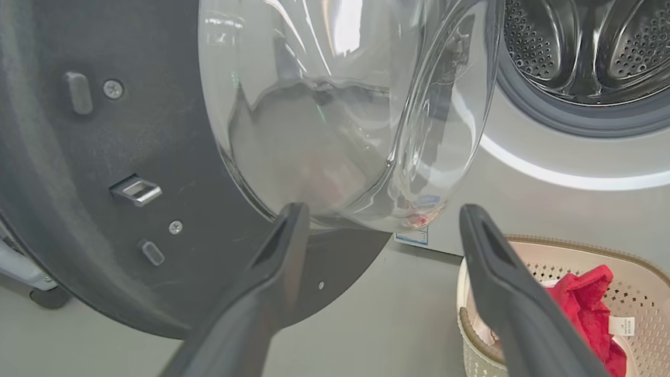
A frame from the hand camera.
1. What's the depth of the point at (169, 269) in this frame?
7.9 inches.
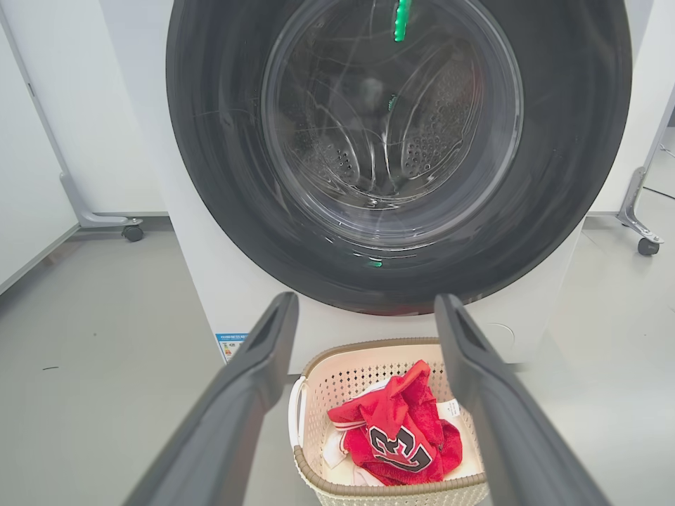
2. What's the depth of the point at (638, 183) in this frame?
38.7 inches.
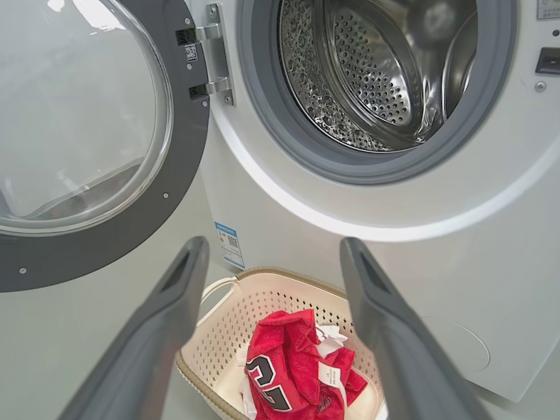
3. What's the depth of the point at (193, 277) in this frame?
3.5 inches.
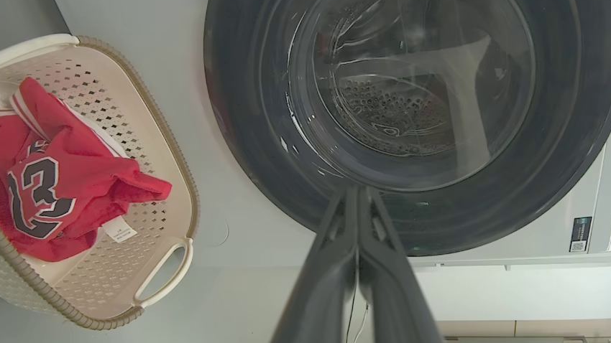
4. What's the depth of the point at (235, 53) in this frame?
15.6 inches.
